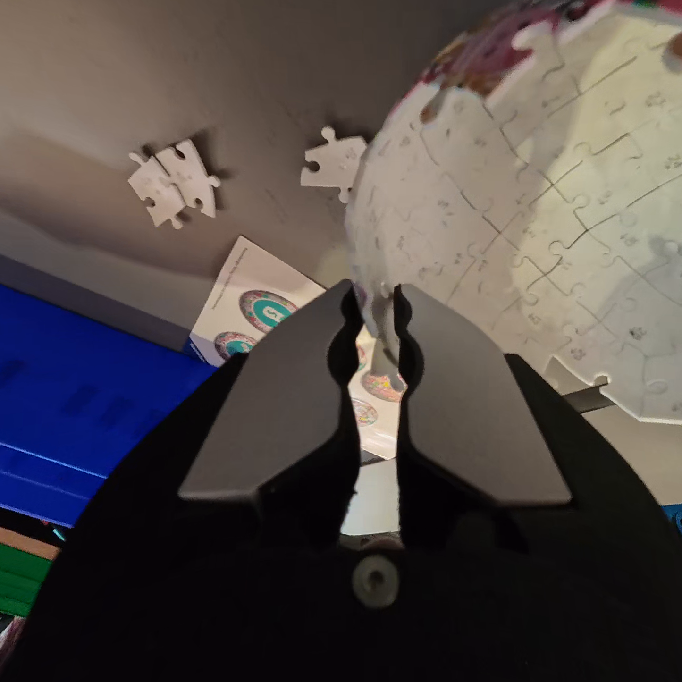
what is distance of the spot at column 660, row 240 to the camera
Use a full sentence.
The estimated depth of the spot at column 660, row 240 from the camera is 12.2 cm.
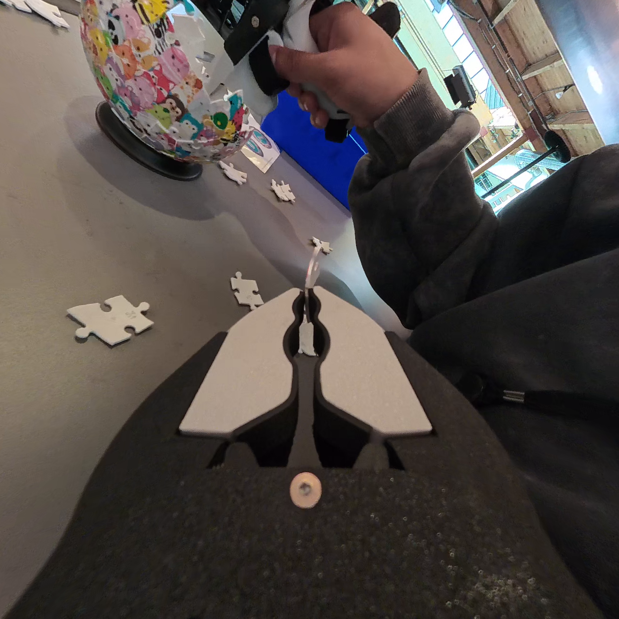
what is distance of the spot at column 217, row 528 to the camera
Use a full sentence.
The estimated depth of the spot at column 217, row 528 from the camera is 4.4 cm.
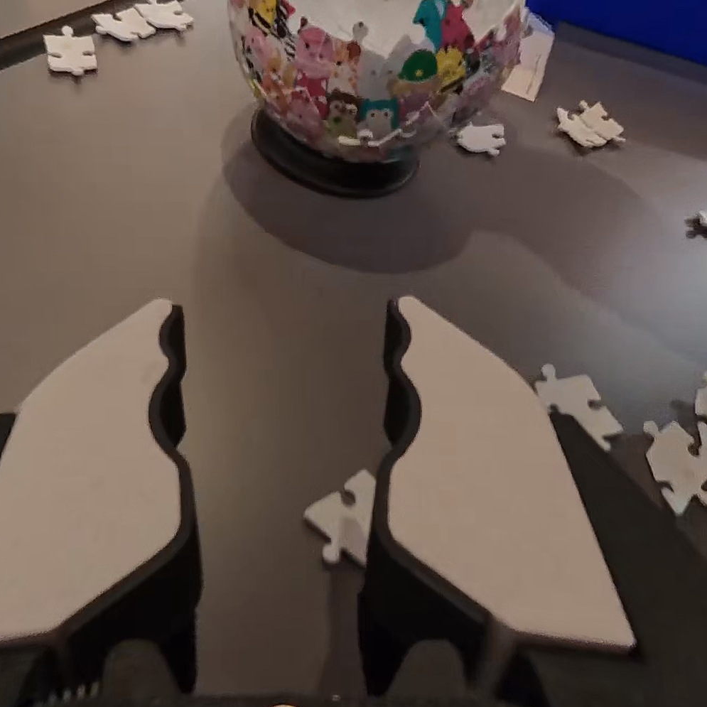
what is distance of the spot at column 442, row 60 to the camera
Use a full sentence.
The estimated depth of the spot at column 442, row 60 from the camera is 21.3 cm.
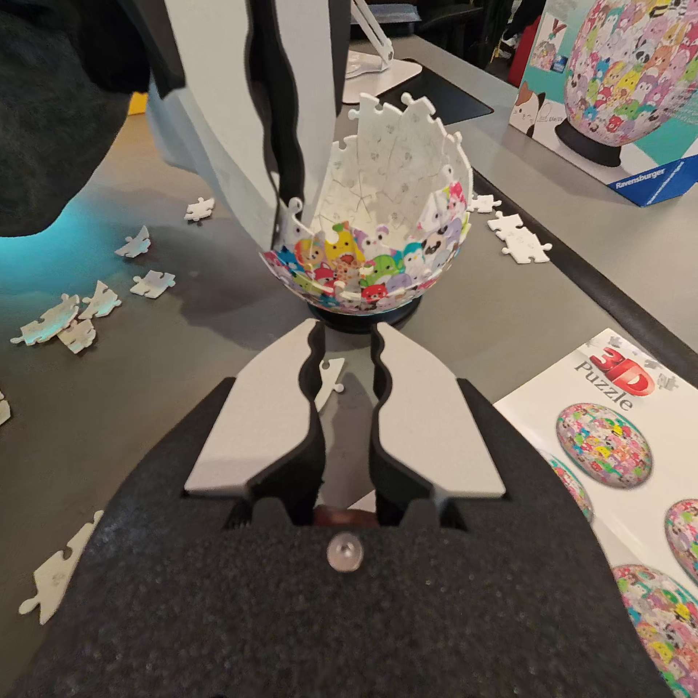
what is distance of the spot at column 283, row 661 to the camera
Use a full sentence.
The estimated depth of the spot at column 283, row 661 from the camera is 3.8 cm.
